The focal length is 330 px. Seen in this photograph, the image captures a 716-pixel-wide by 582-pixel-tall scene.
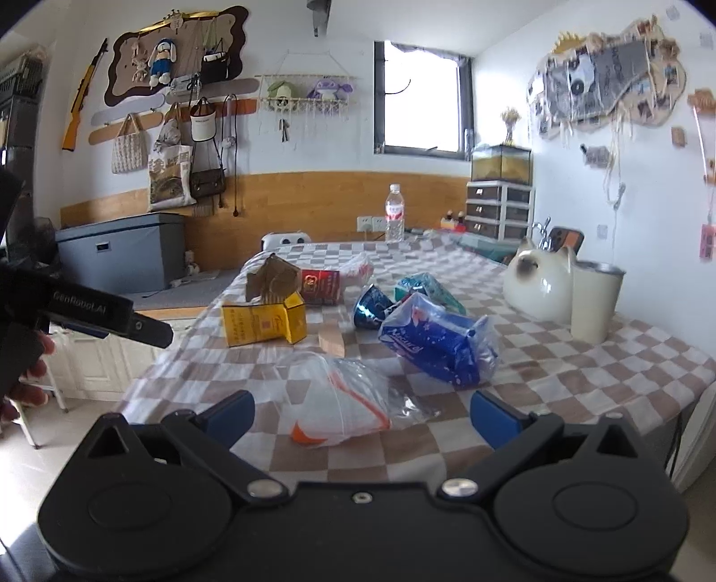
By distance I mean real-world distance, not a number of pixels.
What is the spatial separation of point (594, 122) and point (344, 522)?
148.1 cm

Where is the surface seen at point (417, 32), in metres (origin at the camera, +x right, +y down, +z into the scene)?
(0.303, -1.622, 1.421)

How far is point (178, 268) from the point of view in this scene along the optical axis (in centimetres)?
158.2

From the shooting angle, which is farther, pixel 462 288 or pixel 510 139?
pixel 510 139

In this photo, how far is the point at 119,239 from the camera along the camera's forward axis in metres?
1.29

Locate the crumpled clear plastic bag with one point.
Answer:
(340,399)

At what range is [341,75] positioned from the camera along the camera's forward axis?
158.7 centimetres

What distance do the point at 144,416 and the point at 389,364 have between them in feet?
0.79

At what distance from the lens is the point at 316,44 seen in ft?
4.87

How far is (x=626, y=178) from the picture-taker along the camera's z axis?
848 millimetres

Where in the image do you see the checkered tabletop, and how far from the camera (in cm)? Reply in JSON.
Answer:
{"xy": [559, 372], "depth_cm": 30.9}

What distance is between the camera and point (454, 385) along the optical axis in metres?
0.29

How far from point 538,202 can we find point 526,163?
203 mm

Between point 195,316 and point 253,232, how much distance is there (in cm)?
68.5

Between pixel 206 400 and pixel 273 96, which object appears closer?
pixel 206 400

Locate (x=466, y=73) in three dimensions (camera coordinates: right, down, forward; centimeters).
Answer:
(67.8, -159.0, 174.1)

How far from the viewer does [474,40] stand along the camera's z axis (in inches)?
56.14

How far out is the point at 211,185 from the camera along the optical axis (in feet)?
5.19

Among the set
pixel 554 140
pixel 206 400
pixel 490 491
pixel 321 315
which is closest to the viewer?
pixel 490 491
